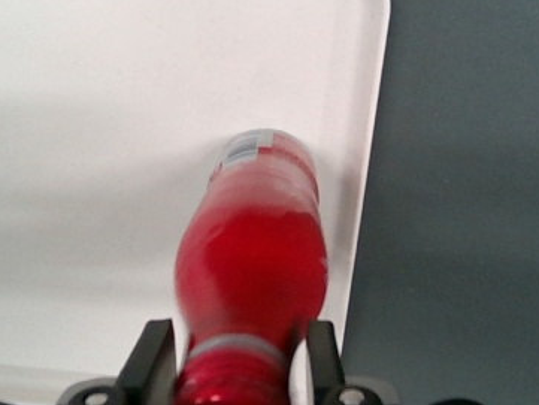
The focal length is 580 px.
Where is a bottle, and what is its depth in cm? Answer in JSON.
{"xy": [253, 257], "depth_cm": 16.4}
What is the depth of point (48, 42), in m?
0.284
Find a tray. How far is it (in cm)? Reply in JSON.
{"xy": [20, 79], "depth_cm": 28.9}
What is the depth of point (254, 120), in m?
0.293
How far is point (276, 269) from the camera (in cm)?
16.3
